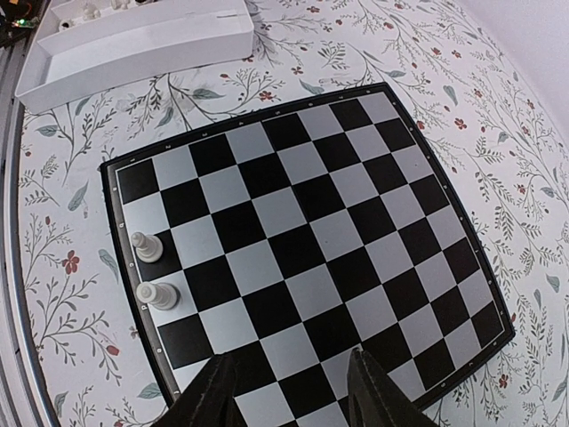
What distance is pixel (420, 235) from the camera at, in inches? 8.9 inches.
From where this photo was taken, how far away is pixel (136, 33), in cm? 29.3 centimeters.
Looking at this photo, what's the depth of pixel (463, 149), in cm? 28.4 centimeters.
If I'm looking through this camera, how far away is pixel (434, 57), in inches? 13.1 inches.
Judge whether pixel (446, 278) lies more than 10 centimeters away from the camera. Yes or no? Yes.
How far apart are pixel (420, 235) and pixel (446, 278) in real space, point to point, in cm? 4.2 centimeters.
